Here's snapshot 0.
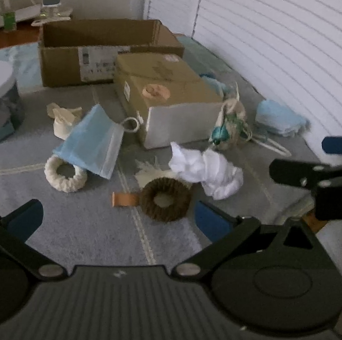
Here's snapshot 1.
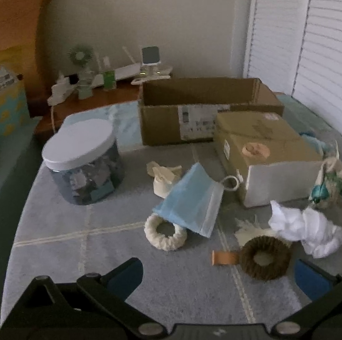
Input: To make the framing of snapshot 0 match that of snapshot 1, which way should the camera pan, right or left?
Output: Left.
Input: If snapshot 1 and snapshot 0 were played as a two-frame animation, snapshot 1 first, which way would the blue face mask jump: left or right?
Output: Left.
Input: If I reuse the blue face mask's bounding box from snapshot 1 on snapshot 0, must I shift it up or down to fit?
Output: Up.
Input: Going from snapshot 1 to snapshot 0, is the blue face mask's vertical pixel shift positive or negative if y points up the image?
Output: Positive.
